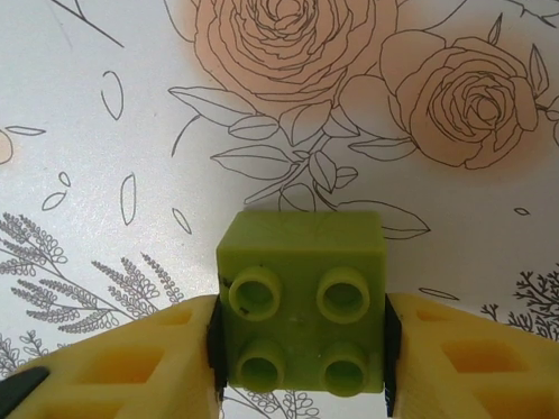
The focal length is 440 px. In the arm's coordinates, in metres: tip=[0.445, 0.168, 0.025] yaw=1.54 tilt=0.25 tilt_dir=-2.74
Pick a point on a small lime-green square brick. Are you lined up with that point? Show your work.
Small lime-green square brick: at (301, 275)
Spot straight below the gripper: (304, 316)
Error right in the image ≈ 0.000 m
Error up in the image ≈ 0.013 m
Image right, in the arm's axes = (cos(yaw), sin(yaw)) = (cos(1.54), sin(1.54)) = (0.031, 1.000)
Image up, in the arm's axes = (-sin(yaw), cos(yaw)) = (-1.000, 0.031)
Move = error right · image right + error up · image up = 0.000 · (0.031, 1.000) + 0.013 · (-1.000, 0.031) = (-0.013, 0.000) m
Goal = tip + move = (0.445, 0.168) + (-0.013, 0.000) = (0.432, 0.168) m
Distance to move = √((-0.013)² + 0.000²) = 0.013 m
Lined up (within 0.02 m)? 0.013 < 0.02, so yes
